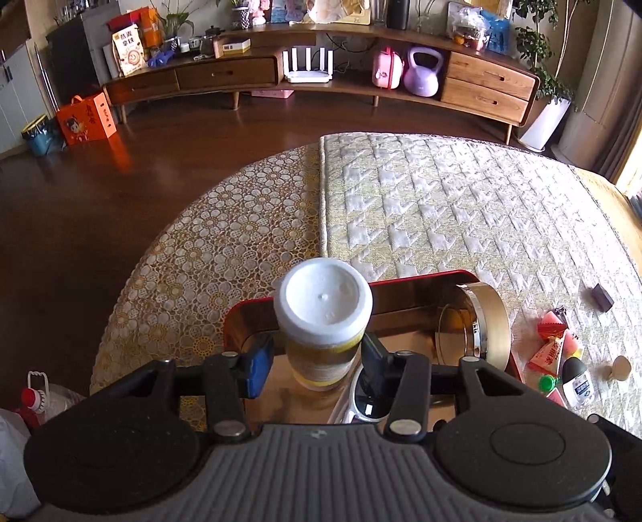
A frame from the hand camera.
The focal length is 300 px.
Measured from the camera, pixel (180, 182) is 45.1 in away.
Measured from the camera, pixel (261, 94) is 60.6 in away.
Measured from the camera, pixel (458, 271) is 7.8 in away.
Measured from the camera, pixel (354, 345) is 5.1 in away.
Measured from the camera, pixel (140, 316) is 9.9 in away.
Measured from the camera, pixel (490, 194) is 13.8 in away.
